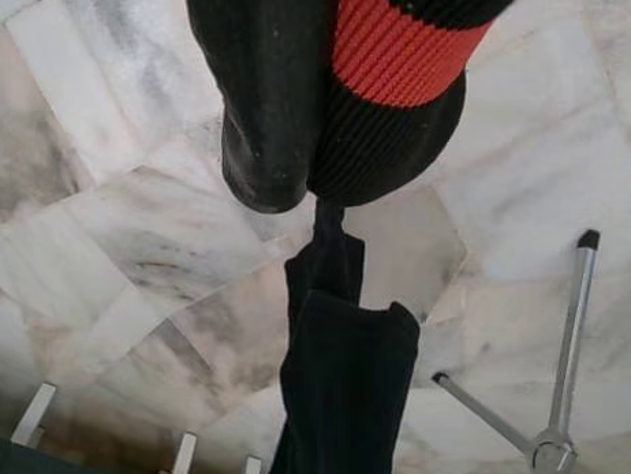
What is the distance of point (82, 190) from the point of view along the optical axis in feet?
3.212

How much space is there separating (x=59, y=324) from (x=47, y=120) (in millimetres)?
526

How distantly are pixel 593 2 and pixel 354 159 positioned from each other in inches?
32.29

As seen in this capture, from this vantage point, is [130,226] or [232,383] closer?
[130,226]

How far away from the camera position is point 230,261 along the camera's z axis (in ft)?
3.463

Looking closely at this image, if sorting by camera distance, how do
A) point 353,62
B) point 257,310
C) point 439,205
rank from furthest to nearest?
point 257,310, point 439,205, point 353,62

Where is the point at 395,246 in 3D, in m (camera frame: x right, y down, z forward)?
(0.141, 0.016, 0.992)

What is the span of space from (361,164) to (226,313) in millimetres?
1100

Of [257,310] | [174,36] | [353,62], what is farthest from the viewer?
[257,310]

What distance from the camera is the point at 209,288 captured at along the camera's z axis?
110.4 cm

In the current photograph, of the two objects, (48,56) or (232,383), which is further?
(232,383)

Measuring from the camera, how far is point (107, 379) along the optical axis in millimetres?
1313

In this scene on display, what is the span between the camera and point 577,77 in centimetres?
80.1

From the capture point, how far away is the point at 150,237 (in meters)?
1.035

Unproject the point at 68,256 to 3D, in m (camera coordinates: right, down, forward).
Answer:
(-0.505, 0.039, 1.081)

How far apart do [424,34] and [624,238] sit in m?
1.032

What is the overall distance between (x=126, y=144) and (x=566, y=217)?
2.472 ft

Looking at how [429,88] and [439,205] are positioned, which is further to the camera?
[439,205]

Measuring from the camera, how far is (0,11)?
780 millimetres

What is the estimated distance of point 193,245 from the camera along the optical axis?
3.407 feet

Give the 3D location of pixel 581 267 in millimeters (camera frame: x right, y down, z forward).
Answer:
(435, 48, 934)

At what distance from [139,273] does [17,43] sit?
1.601 feet

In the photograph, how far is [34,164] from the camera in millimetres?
949
